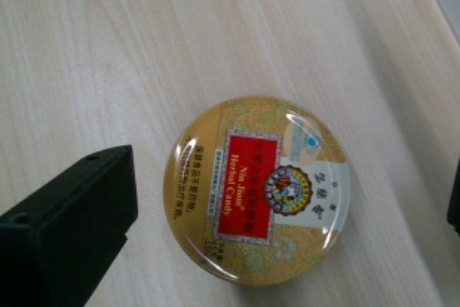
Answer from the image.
- Any idea how wide the round herbal candy tin is (cm)? Leave out the unit.
= 6.9
